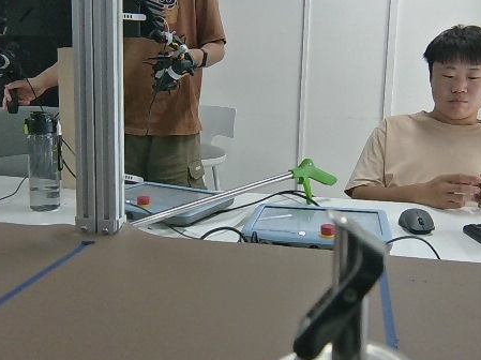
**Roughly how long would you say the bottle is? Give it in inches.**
Approximately 9.4 inches.

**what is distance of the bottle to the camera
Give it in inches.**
Its depth is about 46.1 inches.

